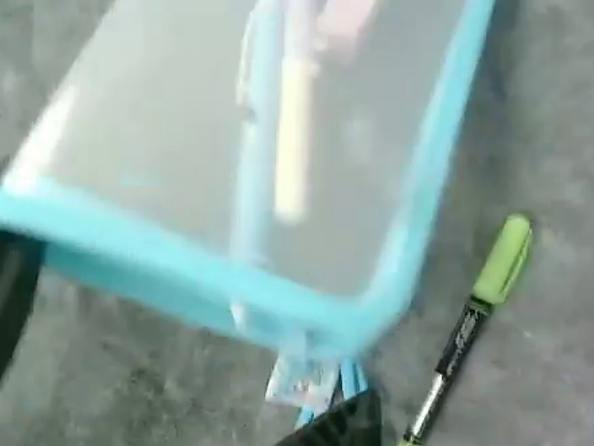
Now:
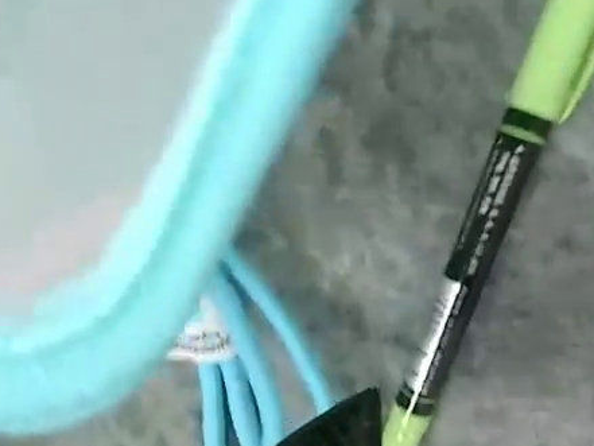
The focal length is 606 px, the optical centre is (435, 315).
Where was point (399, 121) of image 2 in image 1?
[419, 295]
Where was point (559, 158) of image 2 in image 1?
[496, 320]
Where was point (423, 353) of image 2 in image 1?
[420, 414]
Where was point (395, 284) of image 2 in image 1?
[408, 377]
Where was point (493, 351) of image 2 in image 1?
[456, 417]
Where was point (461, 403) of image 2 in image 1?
[436, 445]
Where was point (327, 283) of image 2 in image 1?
[372, 372]
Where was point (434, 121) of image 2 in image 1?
[436, 297]
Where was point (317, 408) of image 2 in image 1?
hidden
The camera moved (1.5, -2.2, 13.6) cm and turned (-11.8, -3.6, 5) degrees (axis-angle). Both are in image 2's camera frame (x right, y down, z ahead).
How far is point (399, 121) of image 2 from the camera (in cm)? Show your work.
Match in image 1: (419, 295)
Lens distortion: small
Without the rotation = (419, 295) rotated by (11.8, 3.6, -5) degrees = (450, 167)
Parallax in x = 450 - 399 = 51 px
Pixels from centre = 450 - 435 = 15 px
Depth = (focal length · move right - pixels from centre · move ahead) / parallax = (606 · 1.5 - 15 · 13.6) / 51 = (909 - 204) / 51 = 705 / 51 = 13.8 cm
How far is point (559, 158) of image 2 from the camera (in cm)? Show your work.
Match in image 1: (496, 320)
Lens distortion: small
Without the rotation = (496, 320) rotated by (11.8, 3.6, -5) degrees = (531, 186)
Parallax in x = 531 - 559 = -28 px
Pixels from centre = 531 - 435 = 96 px
Depth = (focal length · move right - pixels from centre · move ahead) / parallax = (606 · 1.5 - 96 · 13.6) / (-28) = (909 - 1305.6) / (-28) = -396.6 / (-28) = 14.2 cm
